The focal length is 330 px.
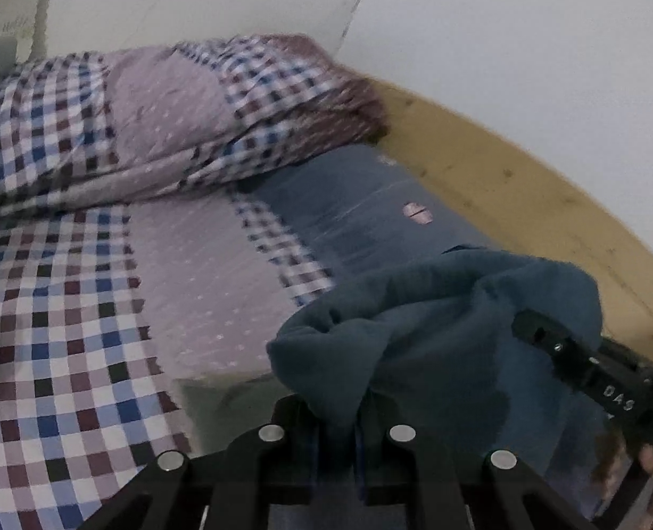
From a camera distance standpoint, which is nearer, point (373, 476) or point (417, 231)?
point (373, 476)

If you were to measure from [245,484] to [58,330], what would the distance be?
38.6 centimetres

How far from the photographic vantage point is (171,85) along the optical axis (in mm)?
497

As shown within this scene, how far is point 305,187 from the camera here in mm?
752

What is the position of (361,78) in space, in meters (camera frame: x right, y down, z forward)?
(0.083, -0.465, 0.717)

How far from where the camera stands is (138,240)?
48.3 cm

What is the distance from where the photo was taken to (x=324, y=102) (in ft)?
2.152

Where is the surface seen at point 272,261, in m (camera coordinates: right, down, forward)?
(-0.098, -0.007, 0.586)

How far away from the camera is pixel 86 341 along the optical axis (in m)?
0.303

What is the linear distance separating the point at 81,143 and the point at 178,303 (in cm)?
31.4

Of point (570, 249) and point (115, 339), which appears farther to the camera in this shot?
point (570, 249)

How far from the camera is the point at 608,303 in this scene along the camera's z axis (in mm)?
501

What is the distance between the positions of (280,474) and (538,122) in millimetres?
885

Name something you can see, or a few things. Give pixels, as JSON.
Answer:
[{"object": "blue garment", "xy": [446, 331]}, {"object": "checked bedsheet", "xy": [47, 353]}]

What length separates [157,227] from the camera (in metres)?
0.530

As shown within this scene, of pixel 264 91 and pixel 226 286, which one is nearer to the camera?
pixel 226 286

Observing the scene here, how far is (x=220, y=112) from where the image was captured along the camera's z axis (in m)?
0.539

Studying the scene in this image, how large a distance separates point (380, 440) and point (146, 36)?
1.060 meters
